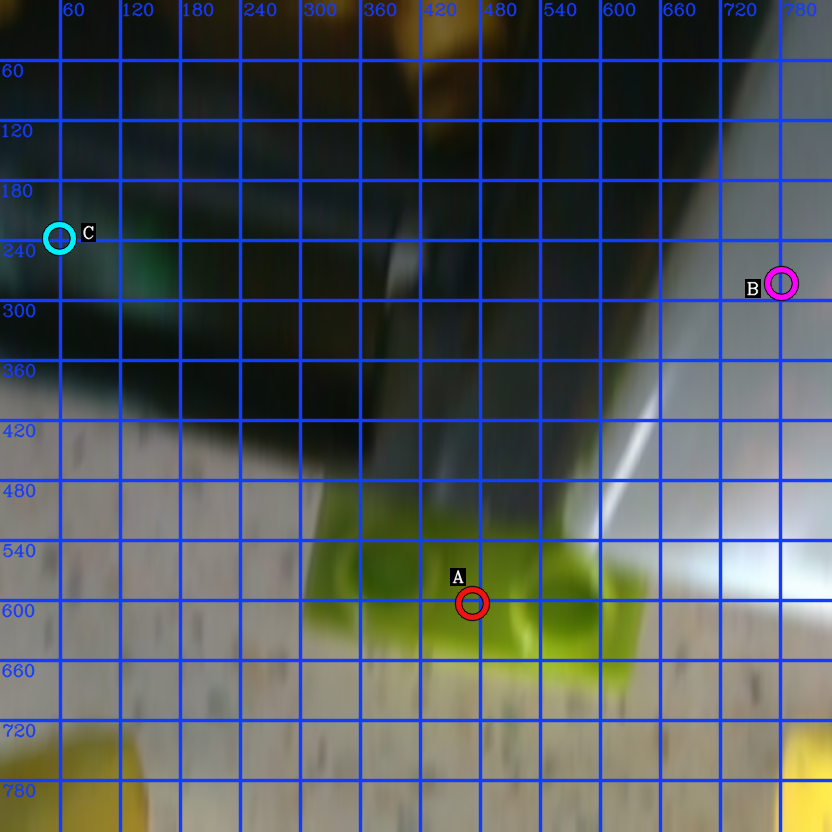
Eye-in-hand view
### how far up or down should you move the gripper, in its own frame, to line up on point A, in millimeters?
up 25 millimetres

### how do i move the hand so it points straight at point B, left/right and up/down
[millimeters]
right 16 millimetres / up 60 millimetres

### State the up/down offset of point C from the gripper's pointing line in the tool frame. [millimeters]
up 58 millimetres

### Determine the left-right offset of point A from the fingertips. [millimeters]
right 1 millimetre

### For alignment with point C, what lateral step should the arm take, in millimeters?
left 28 millimetres

